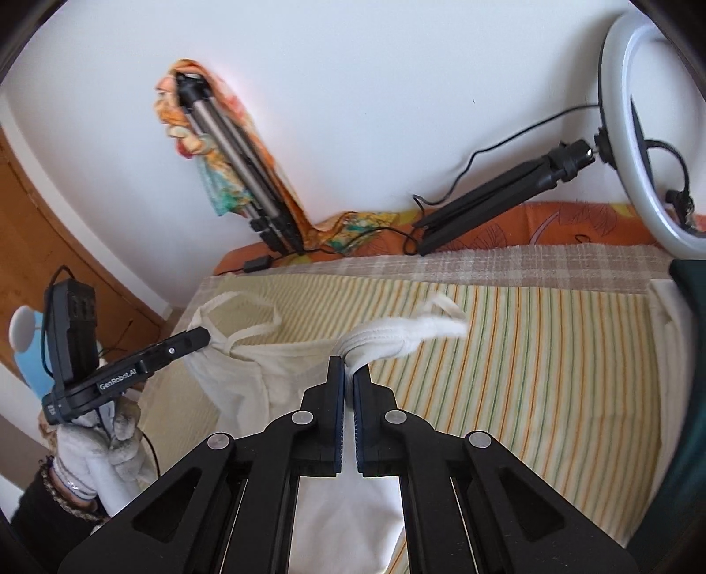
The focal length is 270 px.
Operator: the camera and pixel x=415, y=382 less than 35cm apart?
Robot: Yep.
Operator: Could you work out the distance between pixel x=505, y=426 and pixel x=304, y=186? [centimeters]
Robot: 36.3
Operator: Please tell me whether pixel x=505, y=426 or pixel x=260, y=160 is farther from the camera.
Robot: pixel x=260, y=160
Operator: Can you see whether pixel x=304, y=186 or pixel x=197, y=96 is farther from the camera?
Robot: pixel x=304, y=186
